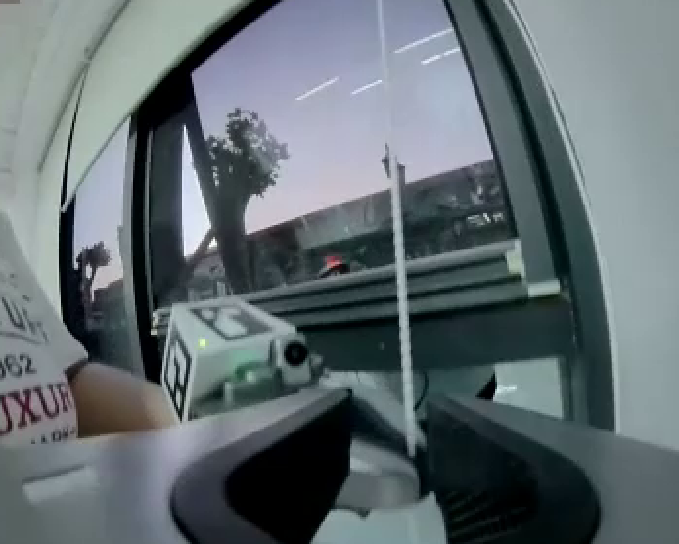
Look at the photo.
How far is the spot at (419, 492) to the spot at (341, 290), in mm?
294
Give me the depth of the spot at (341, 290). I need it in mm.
394
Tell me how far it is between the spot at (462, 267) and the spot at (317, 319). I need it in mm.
206
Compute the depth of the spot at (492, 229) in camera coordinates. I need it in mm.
299
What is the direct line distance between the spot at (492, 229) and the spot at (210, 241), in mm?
547
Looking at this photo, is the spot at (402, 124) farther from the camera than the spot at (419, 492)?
yes
